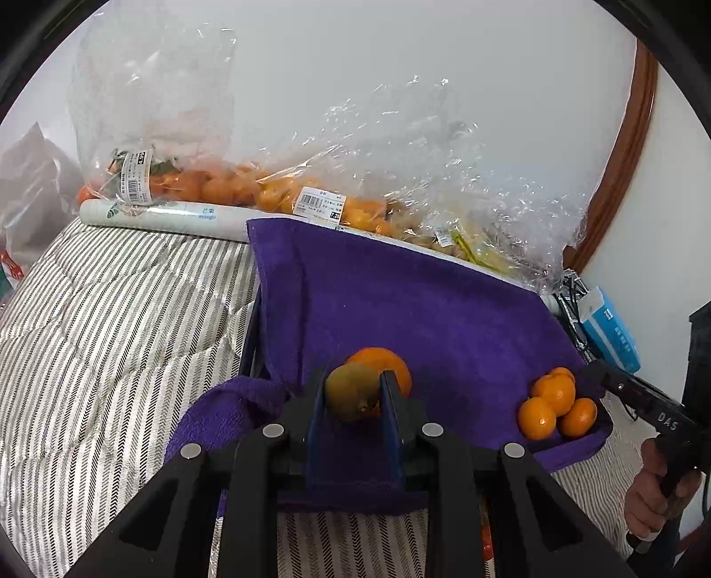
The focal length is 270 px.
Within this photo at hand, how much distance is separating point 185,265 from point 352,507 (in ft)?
0.714

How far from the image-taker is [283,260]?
0.186 m

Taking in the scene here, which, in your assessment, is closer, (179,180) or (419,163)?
(179,180)

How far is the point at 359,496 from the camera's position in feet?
0.310

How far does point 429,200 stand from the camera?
32.6cm

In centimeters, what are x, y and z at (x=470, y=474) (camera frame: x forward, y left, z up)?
(5.6, -3.1, -4.2)

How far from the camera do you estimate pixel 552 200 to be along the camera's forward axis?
1.251 feet

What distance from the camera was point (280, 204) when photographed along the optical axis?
29.1cm

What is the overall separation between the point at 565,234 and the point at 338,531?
59.0 centimetres

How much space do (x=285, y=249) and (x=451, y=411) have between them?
0.552 ft

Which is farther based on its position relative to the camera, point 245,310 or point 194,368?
point 245,310

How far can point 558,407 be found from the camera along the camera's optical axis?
17.1 centimetres

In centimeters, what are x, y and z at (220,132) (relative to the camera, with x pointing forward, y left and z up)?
(24.0, 15.0, 20.3)

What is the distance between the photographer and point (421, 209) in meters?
0.320

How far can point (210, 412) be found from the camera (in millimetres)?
95

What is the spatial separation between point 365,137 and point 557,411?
0.353 metres

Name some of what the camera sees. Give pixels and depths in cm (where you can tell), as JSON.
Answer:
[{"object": "lone orange", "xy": [391, 367]}, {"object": "brownish-green fruit", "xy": [351, 397], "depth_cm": 10.7}]

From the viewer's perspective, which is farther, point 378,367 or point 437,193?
point 437,193
